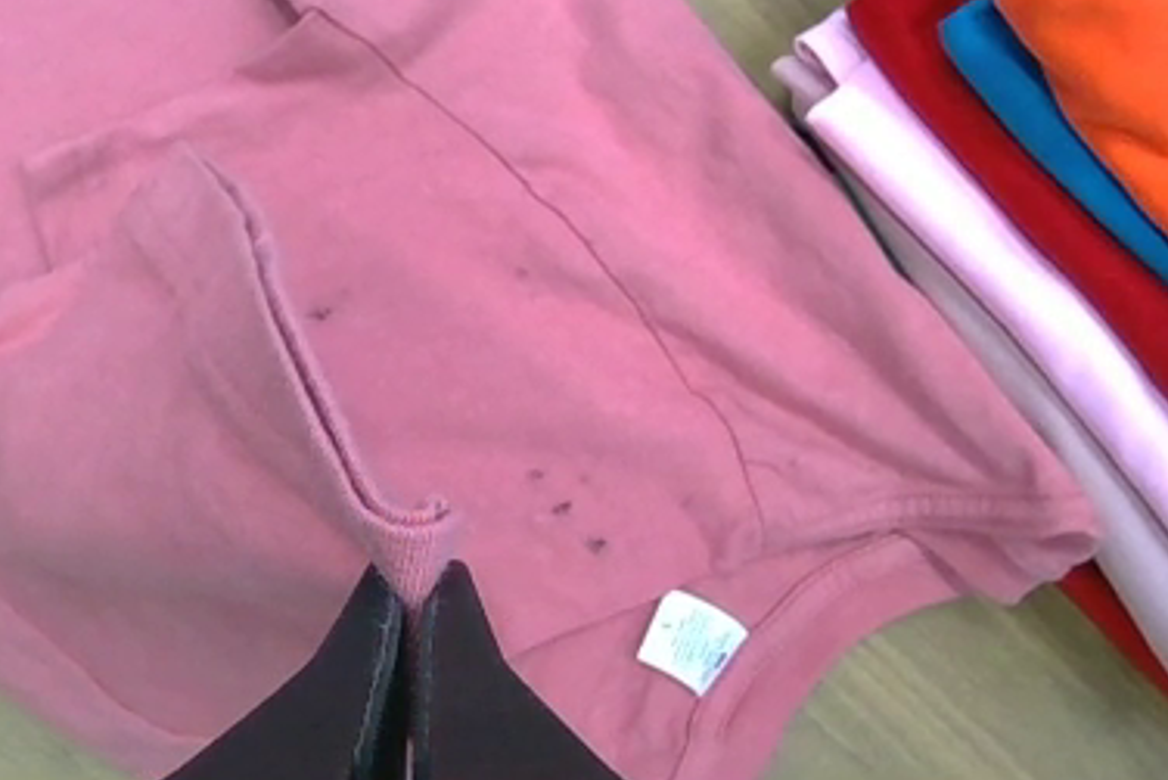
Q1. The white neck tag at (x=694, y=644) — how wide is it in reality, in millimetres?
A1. 27

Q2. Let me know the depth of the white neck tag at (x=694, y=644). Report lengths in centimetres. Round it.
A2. 37

